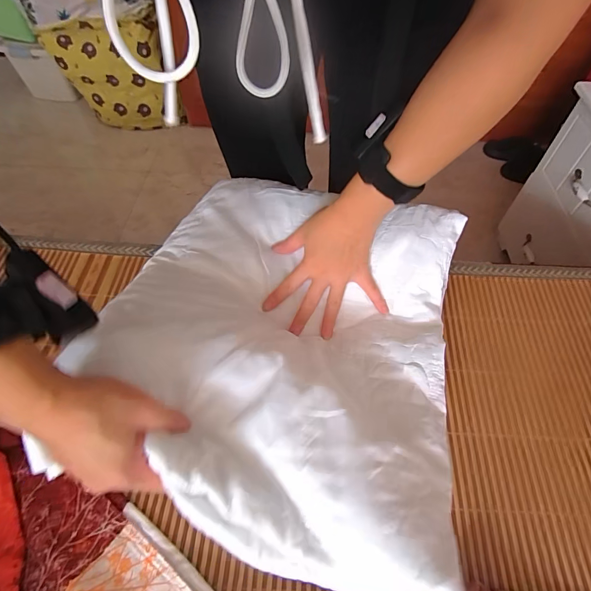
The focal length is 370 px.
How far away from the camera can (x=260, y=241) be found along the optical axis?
47.6 centimetres

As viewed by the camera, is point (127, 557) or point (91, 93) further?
point (91, 93)

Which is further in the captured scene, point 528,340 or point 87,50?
point 87,50

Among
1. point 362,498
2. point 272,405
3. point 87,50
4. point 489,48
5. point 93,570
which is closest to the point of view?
point 489,48

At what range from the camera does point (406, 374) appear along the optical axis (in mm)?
385

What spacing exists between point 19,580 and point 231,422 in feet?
0.830

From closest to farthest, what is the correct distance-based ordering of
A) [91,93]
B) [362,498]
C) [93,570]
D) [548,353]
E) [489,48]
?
[489,48] → [362,498] → [93,570] → [548,353] → [91,93]

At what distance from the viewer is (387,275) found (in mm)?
438

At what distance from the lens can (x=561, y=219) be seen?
0.861m

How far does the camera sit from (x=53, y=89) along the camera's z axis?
1.660 m

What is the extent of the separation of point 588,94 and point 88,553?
118.0 cm

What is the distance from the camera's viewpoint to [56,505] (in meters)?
0.385

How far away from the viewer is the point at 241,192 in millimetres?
508

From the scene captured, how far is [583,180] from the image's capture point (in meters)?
0.779

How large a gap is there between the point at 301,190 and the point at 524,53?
0.312 metres

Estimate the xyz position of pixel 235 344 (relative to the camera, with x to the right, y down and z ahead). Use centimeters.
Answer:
(-5.6, 4.6, 34.7)

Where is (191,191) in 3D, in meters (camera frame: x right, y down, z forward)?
(-0.382, -0.382, 1.377)

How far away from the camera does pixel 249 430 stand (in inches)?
12.21

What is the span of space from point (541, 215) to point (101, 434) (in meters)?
1.050

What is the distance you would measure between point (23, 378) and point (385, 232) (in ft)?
1.220

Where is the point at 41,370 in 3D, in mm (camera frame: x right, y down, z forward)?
(-154, 46, 229)

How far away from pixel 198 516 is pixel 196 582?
13.5 centimetres

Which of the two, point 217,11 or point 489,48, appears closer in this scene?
point 489,48
